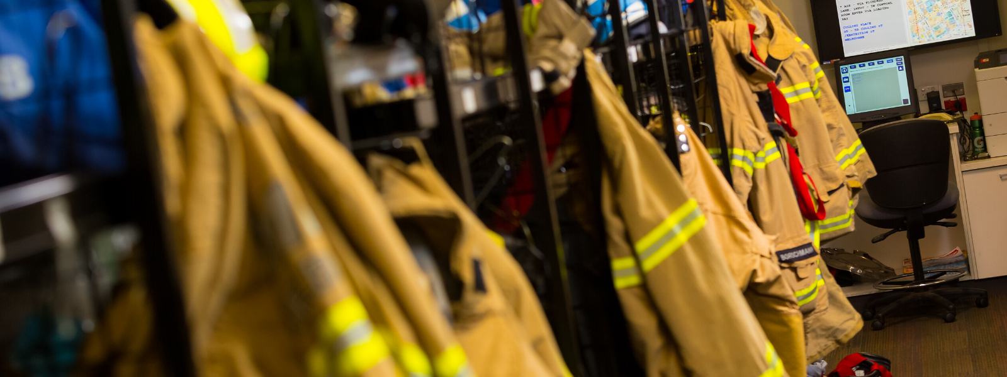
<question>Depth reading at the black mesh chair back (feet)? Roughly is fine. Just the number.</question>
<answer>14</answer>
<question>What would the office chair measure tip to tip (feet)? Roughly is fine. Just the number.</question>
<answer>3</answer>
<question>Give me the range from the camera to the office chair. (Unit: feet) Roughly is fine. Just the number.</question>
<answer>14</answer>
